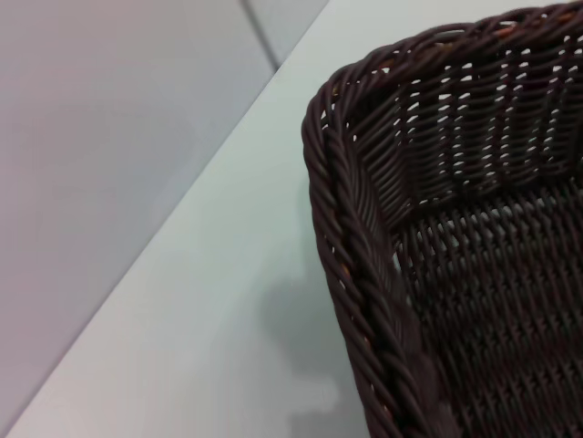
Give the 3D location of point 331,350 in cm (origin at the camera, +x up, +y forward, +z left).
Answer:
(-8.3, 35.5, -2.9)

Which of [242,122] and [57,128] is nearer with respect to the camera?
[57,128]

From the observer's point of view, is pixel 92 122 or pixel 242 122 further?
pixel 242 122

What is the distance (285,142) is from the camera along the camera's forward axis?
1.388 feet

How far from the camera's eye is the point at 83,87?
11.71 inches

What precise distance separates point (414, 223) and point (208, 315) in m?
0.156

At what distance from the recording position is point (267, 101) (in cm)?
43.9

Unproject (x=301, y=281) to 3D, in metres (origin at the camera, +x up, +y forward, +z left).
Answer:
(-0.041, 0.379, -0.011)

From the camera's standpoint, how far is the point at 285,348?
36.5 cm

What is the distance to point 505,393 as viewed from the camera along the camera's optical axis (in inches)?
12.64

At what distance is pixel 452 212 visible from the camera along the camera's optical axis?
1.221 ft

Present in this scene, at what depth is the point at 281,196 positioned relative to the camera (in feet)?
1.336

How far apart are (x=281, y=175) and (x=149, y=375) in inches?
6.69

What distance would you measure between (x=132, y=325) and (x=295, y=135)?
0.185m

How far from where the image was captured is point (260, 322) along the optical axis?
0.376 metres

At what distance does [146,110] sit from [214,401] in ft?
0.633

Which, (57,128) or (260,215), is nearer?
(57,128)

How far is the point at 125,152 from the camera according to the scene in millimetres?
348

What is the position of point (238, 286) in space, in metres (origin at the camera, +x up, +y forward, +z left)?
(-0.046, 0.391, 0.033)

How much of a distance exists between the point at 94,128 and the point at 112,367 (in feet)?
0.579
